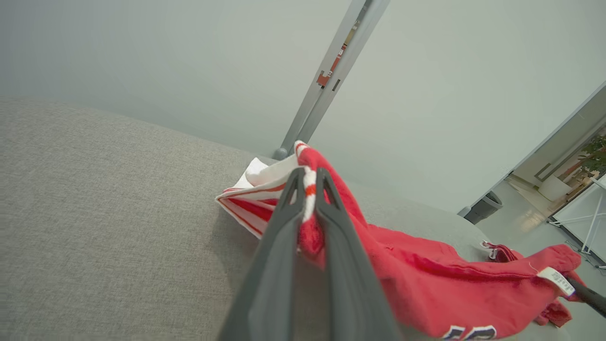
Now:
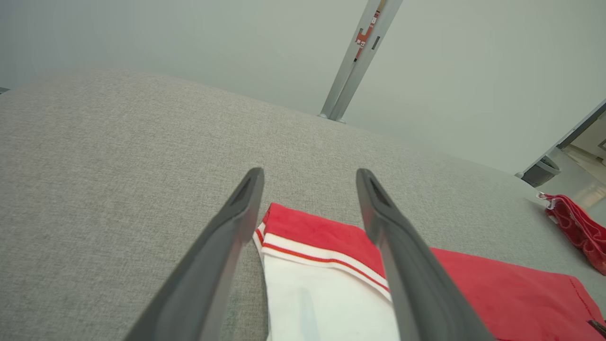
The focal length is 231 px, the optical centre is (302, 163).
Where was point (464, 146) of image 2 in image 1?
[418, 183]
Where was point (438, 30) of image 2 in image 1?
[394, 78]
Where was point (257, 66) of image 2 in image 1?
[214, 98]
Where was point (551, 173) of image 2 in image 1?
[495, 207]
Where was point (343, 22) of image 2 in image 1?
[305, 64]
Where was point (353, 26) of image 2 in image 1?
[314, 68]
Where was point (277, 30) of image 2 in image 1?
[237, 65]
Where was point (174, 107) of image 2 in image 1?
[98, 158]
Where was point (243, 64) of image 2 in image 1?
[199, 95]
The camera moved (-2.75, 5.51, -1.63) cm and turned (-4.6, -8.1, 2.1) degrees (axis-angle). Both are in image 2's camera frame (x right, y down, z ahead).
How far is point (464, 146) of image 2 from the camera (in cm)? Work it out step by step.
In image 1: (418, 183)
Lens distortion: small
Without the rotation = (418, 183) rotated by (4.6, 8.1, -2.1) degrees = (462, 160)
Shift in y = 160 − 146 = 14 px
Pixels from centre = 160 − 163 = -3 px
Depth = (focal length × move down − pixels from centre × move ahead) / shift = (231 × 5.51 − (-3) × (-1.63)) / 14 = (1272.81 − 4.89) / 14 = 1267.92 / 14 = 90.6 cm
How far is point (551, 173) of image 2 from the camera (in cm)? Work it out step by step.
In image 1: (495, 207)
Lens distortion: too large to triangulate
Estimated depth ≈ 103.8 cm
